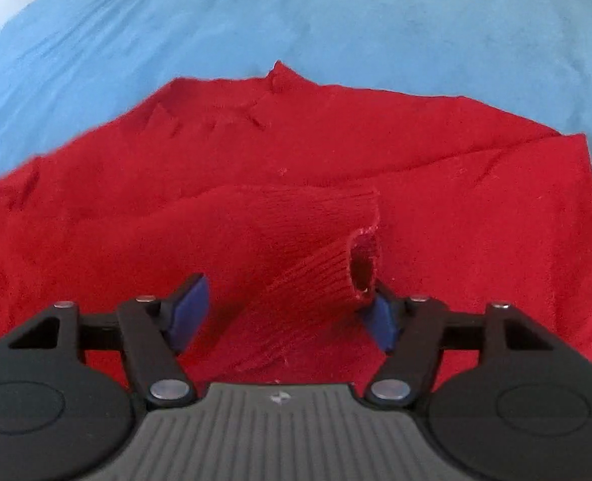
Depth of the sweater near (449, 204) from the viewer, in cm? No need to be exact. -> 18
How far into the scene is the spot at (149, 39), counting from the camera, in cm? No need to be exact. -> 40
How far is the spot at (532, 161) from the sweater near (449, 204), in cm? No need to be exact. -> 8
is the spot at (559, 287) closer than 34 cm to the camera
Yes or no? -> Yes.
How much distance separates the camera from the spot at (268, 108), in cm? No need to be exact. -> 26
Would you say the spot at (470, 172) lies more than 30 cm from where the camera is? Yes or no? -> No.
